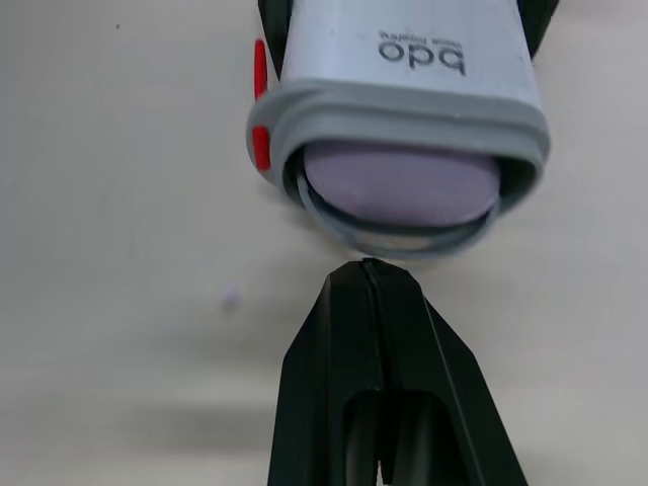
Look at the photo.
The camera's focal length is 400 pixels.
| the surface at (x=437, y=197) to the surface at (x=417, y=103) dist | 2 cm |
| direct distance the surface at (x=367, y=287)–the surface at (x=419, y=176) | 3 cm |
| sensor-to-surface at (x=493, y=173) distance | 9 cm |
| measured depth of the surface at (x=417, y=103) | 9 cm |
| the surface at (x=419, y=176) distance from lens | 10 cm |
| farther from camera (the surface at (x=437, y=197) vs the surface at (x=367, y=287)) | the surface at (x=437, y=197) |
